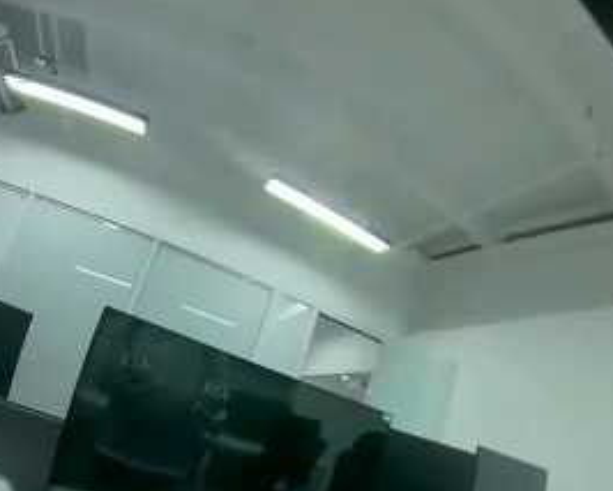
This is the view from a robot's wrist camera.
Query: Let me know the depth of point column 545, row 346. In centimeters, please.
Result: 264.9
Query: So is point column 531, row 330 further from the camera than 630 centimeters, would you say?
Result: Nope
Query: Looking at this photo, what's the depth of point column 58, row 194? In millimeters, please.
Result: 2983
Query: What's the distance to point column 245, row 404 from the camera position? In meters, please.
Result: 0.562
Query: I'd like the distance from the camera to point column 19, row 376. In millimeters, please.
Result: 2248
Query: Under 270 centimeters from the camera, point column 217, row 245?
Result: Nope
